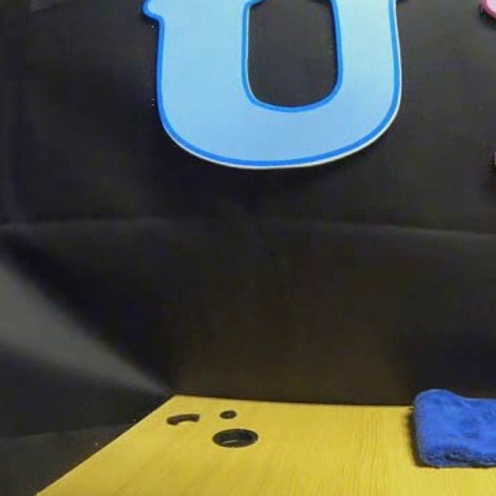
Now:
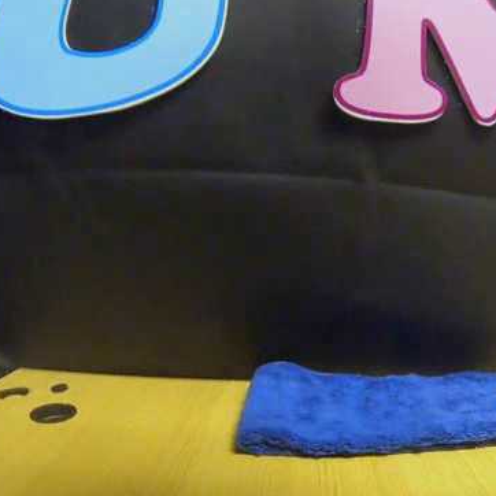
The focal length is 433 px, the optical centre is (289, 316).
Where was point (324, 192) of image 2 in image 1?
[487, 245]
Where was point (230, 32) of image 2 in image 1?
[405, 96]
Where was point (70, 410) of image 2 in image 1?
[250, 434]
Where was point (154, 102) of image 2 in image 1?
[344, 160]
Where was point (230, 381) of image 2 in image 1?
[385, 407]
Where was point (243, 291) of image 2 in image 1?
[415, 328]
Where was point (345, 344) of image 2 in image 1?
[495, 373]
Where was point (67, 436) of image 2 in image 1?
[262, 456]
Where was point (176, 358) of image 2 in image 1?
[346, 386]
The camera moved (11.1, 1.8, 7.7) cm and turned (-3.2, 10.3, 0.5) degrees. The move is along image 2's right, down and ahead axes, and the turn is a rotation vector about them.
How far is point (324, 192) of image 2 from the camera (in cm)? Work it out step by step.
In image 1: (487, 245)
Lens distortion: too large to triangulate
Depth by eye ≈ 41.6 cm
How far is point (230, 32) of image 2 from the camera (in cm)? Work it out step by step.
In image 1: (405, 96)
Lens distortion: too large to triangulate
Depth by eye ≈ 34.4 cm
